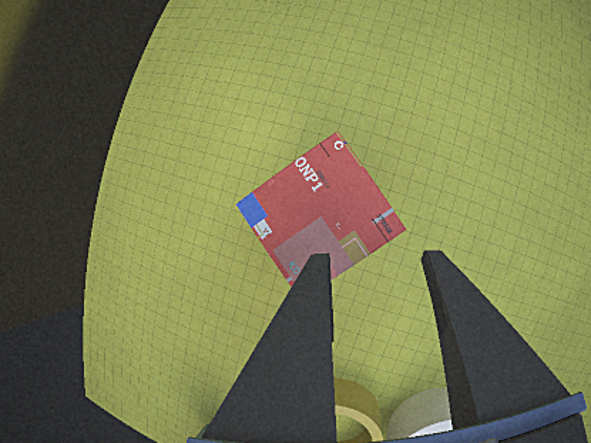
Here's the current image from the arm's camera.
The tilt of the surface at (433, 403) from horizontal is 86°.
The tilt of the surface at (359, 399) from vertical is 0°.
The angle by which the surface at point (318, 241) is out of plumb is 90°.
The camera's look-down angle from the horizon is 79°.
